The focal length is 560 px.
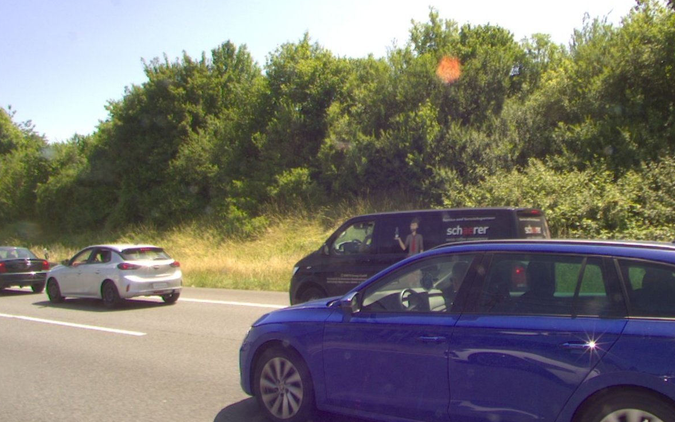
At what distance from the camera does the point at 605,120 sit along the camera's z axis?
841 inches

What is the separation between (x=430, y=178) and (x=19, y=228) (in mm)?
32906

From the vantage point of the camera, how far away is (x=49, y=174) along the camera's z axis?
1724 inches

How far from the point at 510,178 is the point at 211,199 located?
18804mm

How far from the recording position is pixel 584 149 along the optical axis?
64.8 feet

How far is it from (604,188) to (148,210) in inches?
964

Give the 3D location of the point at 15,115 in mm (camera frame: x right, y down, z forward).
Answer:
(-32491, -9291, 61775)

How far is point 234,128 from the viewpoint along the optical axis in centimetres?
3487

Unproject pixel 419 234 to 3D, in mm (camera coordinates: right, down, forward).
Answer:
(1298, 354, 8760)

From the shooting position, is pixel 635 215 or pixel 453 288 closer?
pixel 453 288

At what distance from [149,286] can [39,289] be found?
7.58 m

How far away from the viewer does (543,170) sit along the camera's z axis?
20439 mm

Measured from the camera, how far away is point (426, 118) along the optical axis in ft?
77.0

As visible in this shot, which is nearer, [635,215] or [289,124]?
[635,215]

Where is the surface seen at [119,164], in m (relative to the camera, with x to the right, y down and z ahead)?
(-13.06, -2.68, 35.89)

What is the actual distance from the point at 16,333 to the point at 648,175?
1682cm

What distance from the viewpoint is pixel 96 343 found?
882 centimetres

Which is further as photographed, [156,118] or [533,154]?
[156,118]

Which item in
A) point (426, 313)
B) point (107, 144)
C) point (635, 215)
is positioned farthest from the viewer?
point (107, 144)

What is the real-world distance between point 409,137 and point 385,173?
2.06 metres

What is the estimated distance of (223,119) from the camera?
3430 centimetres

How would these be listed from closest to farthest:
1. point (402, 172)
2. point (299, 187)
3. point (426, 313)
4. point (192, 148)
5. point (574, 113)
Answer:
point (426, 313), point (574, 113), point (402, 172), point (299, 187), point (192, 148)

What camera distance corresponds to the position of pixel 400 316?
12.6 ft
